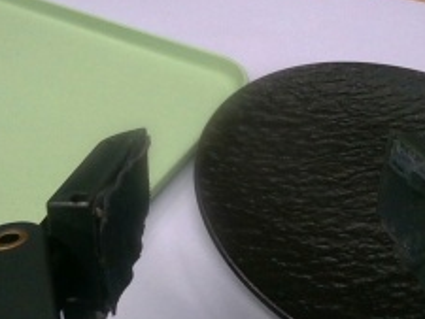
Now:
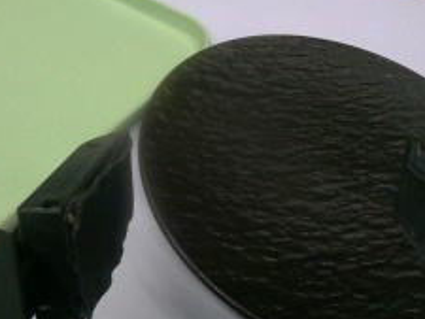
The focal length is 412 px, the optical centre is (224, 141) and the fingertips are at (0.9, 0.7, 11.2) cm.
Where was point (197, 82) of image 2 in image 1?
[242, 118]
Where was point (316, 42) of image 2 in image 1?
[351, 65]
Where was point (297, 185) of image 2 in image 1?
[355, 208]
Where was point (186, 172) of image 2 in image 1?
[243, 206]
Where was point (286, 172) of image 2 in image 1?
[342, 196]
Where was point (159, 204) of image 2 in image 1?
[223, 240]
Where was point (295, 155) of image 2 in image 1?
[348, 178]
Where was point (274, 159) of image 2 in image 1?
[328, 184]
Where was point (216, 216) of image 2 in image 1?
[280, 246]
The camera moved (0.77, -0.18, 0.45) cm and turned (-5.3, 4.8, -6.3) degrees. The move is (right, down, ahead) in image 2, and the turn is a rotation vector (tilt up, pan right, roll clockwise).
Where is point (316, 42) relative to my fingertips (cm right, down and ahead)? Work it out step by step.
Same point in image 1: (351, 65)
Lens distortion: small
Without the rotation = (351, 65) rotated by (5.3, -4.8, 6.3) degrees = (326, 40)
Shift in x = 326 - 316 = 10 px
Pixels from centre = 326 - 224 = 102 px
Depth = (focal length * move right - pixels from centre * move ahead) / shift = (412 * 0.77 - 102 * 0.45) / 10 = (317.24 - 45.9) / 10 = 271.34 / 10 = 27.1 cm
Right of the camera = (x - centre x) * depth / focal length = (316 - 224) * 27.1 / 412 = 6.1 cm
Down from the camera = (y - centre y) * depth / focal length = (42 - 141) * 27.1 / 412 = -6.5 cm
From the fingertips = (right, down, depth) - fingertips = (6.1, -6.5, 27.1) - (0.9, 0.7, 11.2) = (5.2, -7.2, 15.9) cm
Would the fingertips close on that exact spot? no
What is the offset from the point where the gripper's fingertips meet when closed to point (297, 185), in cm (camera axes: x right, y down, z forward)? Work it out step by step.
Same point in image 1: (355, 208)
Lens distortion: small
Without the rotation = (355, 208) rotated by (5.3, -4.8, 6.3) degrees = (311, 180)
Shift in x = 311 - 297 = 14 px
Pixels from centre = 311 - 224 = 87 px
Depth = (focal length * move right - pixels from centre * move ahead) / shift = (412 * 0.77 - 87 * 0.45) / 14 = (317.24 - 39.15) / 14 = 278.09 / 14 = 19.9 cm
Right of the camera = (x - centre x) * depth / focal length = (297 - 224) * 19.9 / 412 = 3.5 cm
Down from the camera = (y - centre y) * depth / focal length = (185 - 141) * 19.9 / 412 = 2.1 cm
From the fingertips = (right, down, depth) - fingertips = (3.5, 2.1, 19.9) - (0.9, 0.7, 11.2) = (2.6, 1.4, 8.7) cm
Would the fingertips close on that exact spot? no
